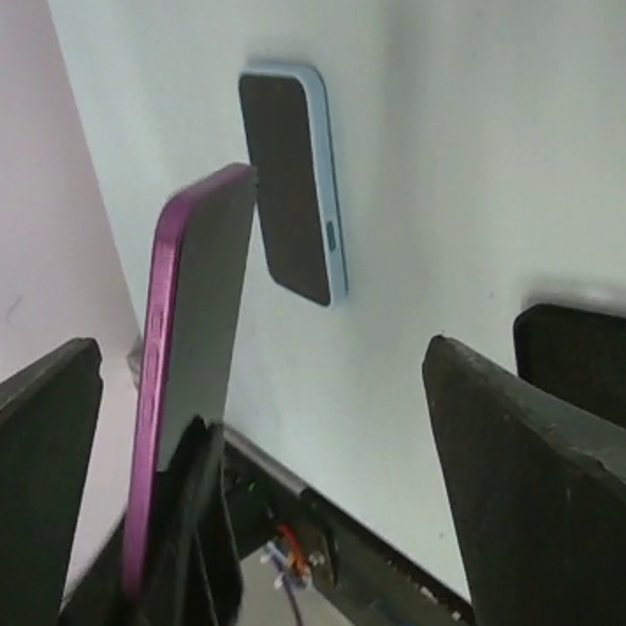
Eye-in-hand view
Input: does the tool need to go right to center on the purple phone at <199, 252>
a) Yes b) No
Output: b)
Input: How far past the fingertips, in the pointing direction, is the purple phone at <199, 252>?
a) 3 cm b) 7 cm c) 10 cm d) 5 cm
Output: d)
